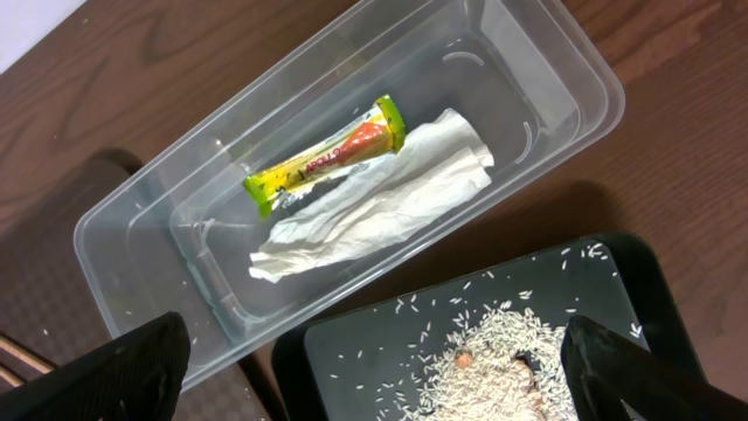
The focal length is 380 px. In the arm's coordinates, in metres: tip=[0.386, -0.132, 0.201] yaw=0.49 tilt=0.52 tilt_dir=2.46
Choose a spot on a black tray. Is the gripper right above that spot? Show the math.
Black tray: pixel (614, 287)
Where the gripper would land: (430, 264)
Error right in the picture ≈ 0.131 m
Error up in the picture ≈ -0.012 m
Picture right, in the arm's axes = (cos(yaw), sin(yaw)) = (cos(0.49), sin(0.49)) = (0.882, 0.471)
Picture up, in the arm's axes = (-sin(yaw), cos(yaw)) = (-0.471, 0.882)
Move = error right × picture right + error up × picture up = 0.131 × (0.882, 0.471) + (-0.012) × (-0.471, 0.882) = (0.121, 0.051) m
New position = tip + move = (0.386, -0.132) + (0.121, 0.051) = (0.507, -0.081) m
Distance to move = √(0.121² + 0.051²) = 0.131 m
Lined up (within 0.02 m)? 0.131 ≥ 0.02, so no
